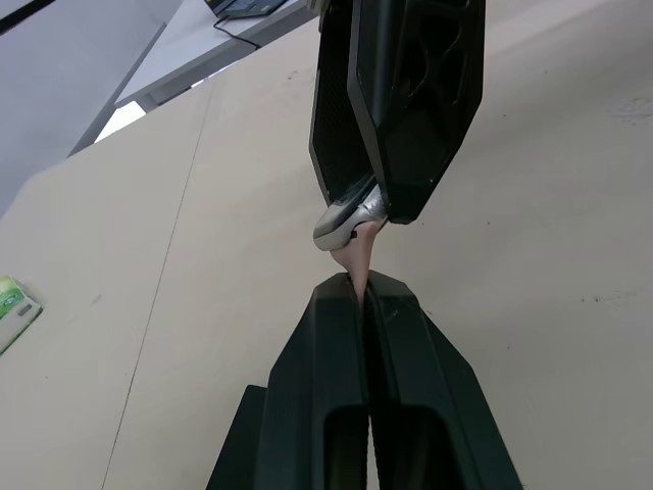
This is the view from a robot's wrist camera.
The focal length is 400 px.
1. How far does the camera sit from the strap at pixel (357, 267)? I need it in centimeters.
8.9 cm
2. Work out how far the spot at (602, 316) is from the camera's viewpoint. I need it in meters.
0.152 m
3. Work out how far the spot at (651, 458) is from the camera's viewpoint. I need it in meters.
0.120 m
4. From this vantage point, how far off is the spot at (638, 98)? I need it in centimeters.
21.1 cm
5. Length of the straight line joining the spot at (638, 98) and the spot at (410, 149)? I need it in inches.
8.0 in
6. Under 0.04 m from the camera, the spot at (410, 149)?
No
